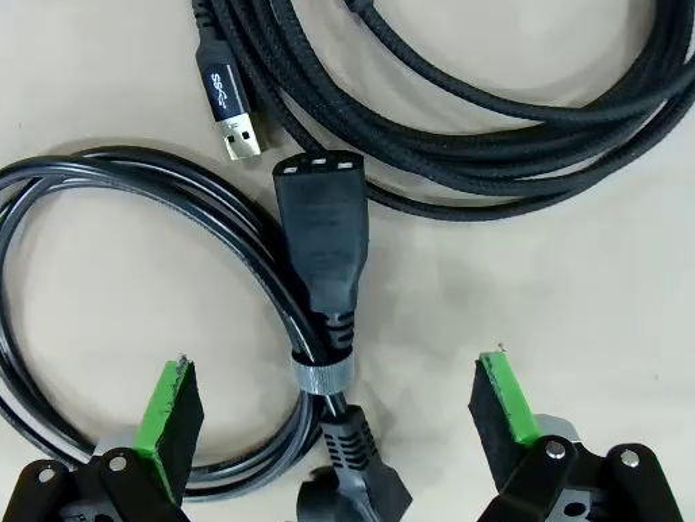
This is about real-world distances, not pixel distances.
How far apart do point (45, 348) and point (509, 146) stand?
0.188m

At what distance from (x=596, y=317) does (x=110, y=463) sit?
15.8 cm

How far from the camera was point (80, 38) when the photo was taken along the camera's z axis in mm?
126

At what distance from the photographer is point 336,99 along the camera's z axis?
122 mm

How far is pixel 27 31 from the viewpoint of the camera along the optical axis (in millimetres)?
124

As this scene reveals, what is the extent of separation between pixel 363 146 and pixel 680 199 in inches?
4.35

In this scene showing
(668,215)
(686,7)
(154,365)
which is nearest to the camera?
(686,7)

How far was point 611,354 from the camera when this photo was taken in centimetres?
16.5

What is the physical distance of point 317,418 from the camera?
0.160 m

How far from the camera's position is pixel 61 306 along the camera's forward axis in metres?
0.165

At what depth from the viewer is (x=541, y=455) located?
9.5cm

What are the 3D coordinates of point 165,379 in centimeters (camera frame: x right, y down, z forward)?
(-5.0, 3.2, 12.6)

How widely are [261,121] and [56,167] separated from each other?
6.7 centimetres

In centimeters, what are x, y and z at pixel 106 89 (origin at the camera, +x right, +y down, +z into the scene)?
(-7.4, -5.4, 13.3)

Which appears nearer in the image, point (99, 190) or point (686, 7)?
point (686, 7)

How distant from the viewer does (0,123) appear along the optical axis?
0.136 m

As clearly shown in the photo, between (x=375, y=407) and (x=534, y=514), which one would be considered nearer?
(x=534, y=514)
